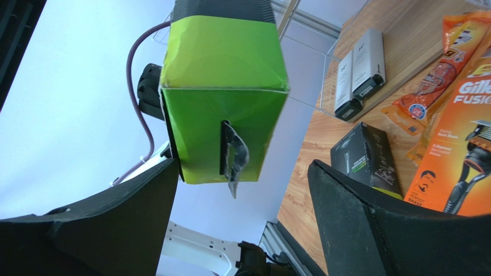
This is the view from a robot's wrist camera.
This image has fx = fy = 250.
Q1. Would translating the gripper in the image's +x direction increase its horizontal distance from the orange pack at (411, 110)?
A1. no

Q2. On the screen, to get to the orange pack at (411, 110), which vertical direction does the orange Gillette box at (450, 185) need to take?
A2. up

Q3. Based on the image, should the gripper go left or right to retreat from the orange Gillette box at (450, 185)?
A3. left

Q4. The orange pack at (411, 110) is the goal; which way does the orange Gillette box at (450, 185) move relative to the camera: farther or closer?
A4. farther

